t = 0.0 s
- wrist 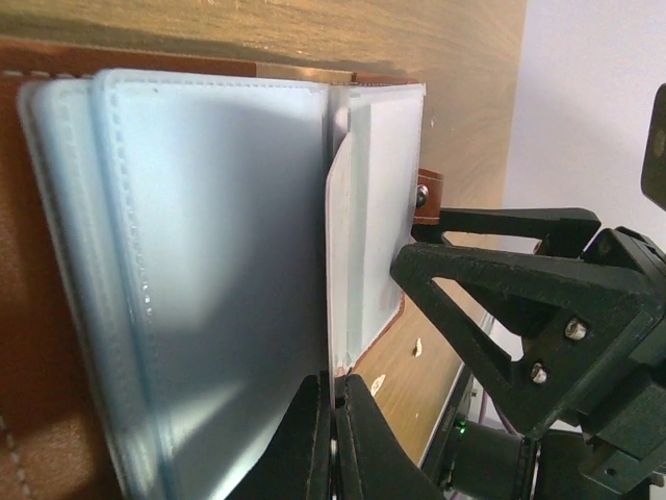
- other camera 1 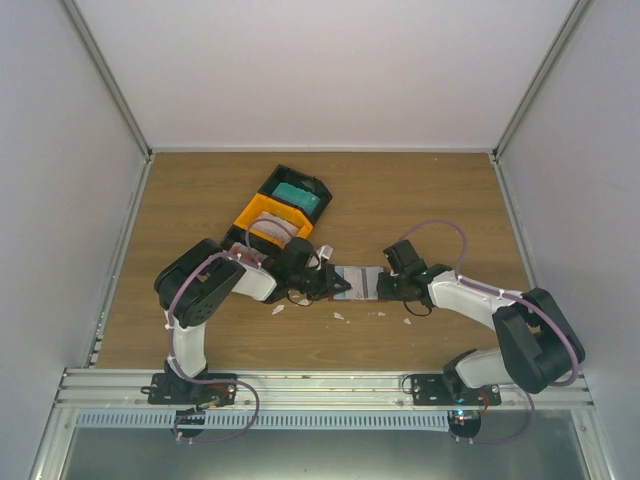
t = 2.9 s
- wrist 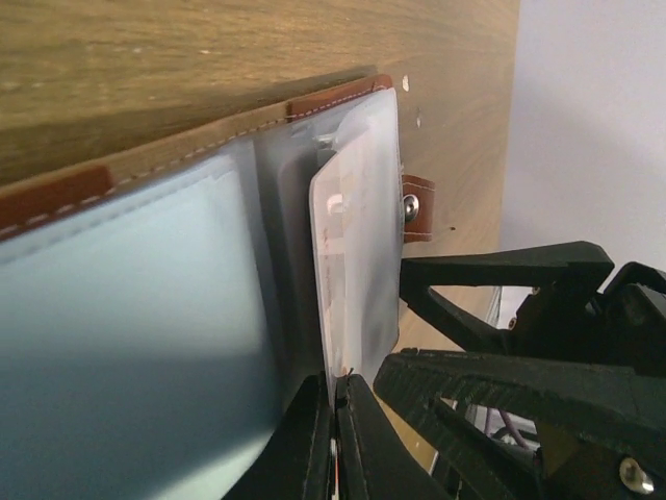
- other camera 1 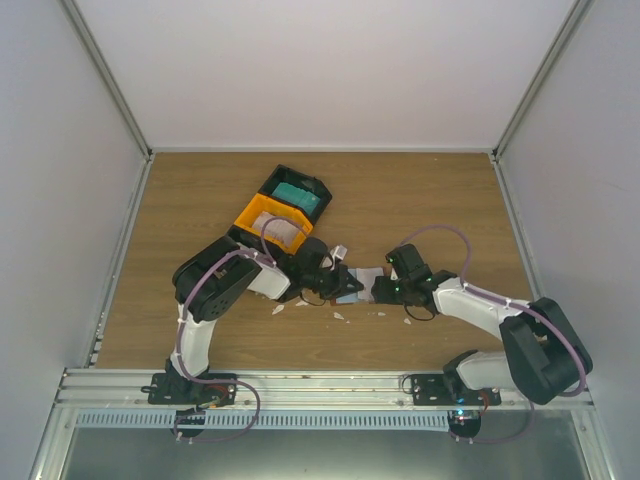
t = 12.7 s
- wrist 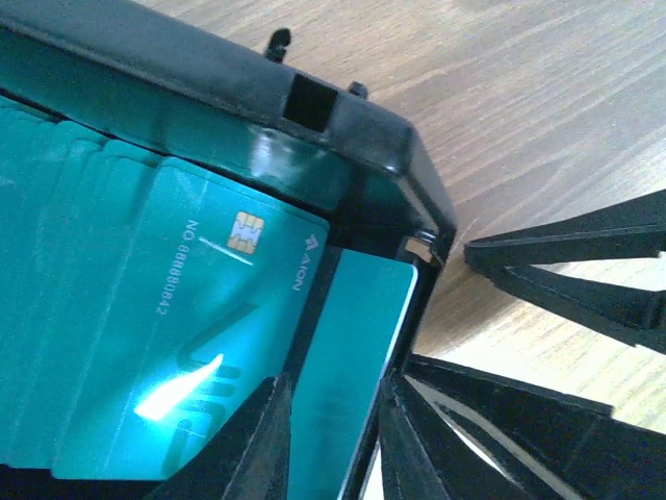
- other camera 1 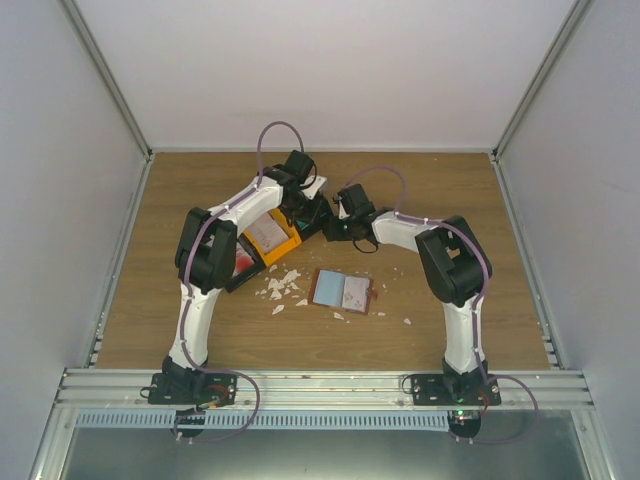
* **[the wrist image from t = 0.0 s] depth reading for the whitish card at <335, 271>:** 109 millimeters
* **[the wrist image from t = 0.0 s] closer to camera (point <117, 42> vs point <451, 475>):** point <117, 42>
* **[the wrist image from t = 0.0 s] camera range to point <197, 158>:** 69 millimeters
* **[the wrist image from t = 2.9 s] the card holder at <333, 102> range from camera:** 104 millimeters
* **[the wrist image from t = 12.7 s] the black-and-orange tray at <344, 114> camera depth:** 61 millimeters
